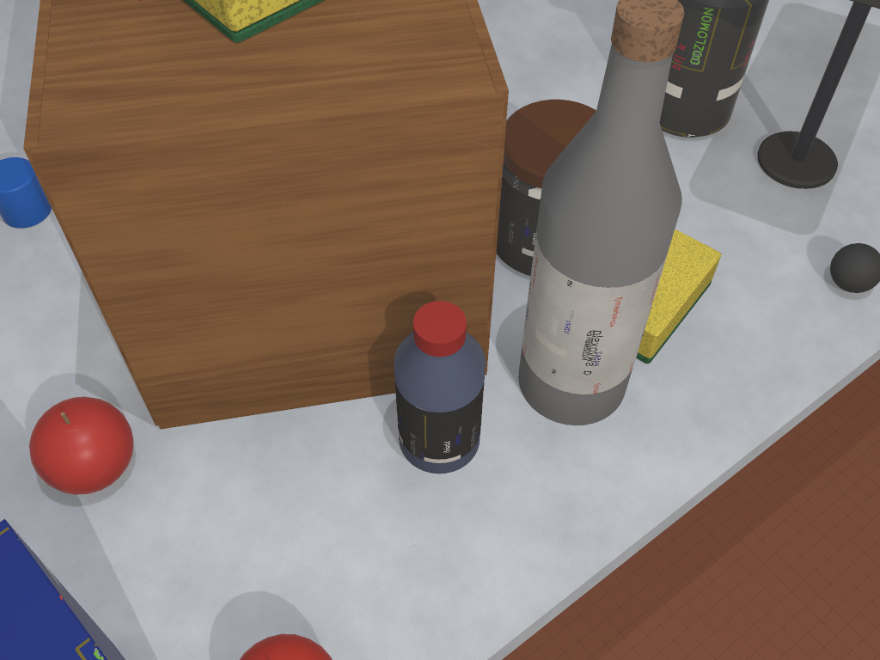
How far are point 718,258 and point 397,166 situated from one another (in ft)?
0.995

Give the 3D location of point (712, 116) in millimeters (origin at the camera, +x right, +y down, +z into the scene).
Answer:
(229, -179, 785)

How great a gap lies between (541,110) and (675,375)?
8.29 inches

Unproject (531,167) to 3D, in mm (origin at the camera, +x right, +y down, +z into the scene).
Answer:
(62, -110, 633)

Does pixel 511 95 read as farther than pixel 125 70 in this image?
Yes

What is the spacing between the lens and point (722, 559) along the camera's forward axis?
1217mm

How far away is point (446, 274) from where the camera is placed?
1.835 ft

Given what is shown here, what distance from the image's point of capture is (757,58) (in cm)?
87.2

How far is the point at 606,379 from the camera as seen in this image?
0.596 m

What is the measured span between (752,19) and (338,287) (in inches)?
15.75

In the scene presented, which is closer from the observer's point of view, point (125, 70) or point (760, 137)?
point (125, 70)

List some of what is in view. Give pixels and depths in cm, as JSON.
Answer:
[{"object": "ball", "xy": [856, 267], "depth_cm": 68.1}, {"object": "cylinder", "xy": [21, 194], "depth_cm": 71.9}]

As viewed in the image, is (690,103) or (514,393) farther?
(690,103)

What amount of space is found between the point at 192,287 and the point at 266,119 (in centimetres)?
12.4

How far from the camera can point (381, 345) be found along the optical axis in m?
0.606

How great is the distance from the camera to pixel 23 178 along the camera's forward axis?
2.360ft

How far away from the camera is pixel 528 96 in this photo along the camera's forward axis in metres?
0.840

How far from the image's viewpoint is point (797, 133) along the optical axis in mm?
800
